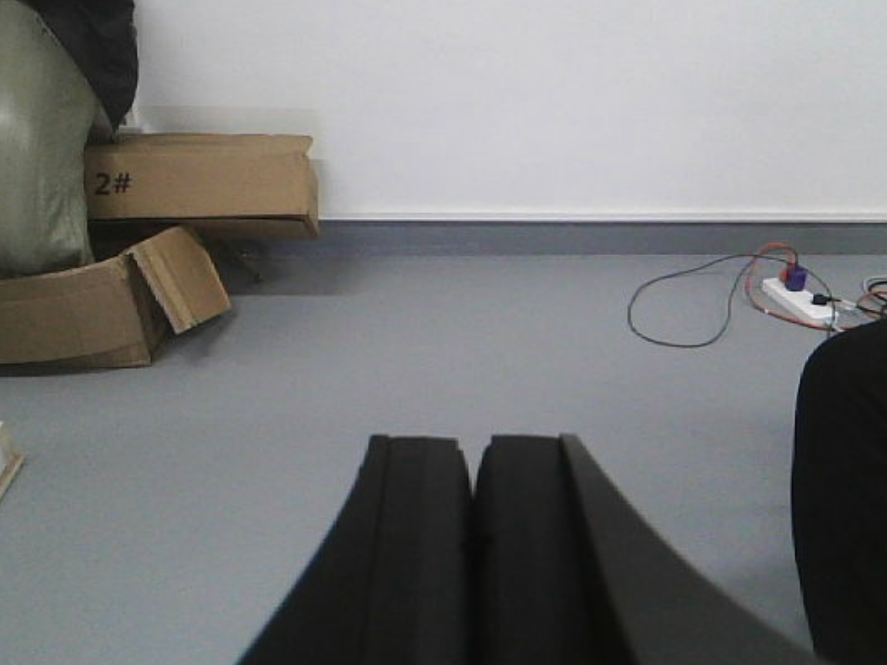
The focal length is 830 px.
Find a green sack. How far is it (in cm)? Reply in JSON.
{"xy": [17, 106], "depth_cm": 161.1}
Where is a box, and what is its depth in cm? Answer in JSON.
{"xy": [218, 185], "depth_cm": 187.2}
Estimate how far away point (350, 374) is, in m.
1.762
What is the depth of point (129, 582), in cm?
125.7
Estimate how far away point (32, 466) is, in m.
1.484
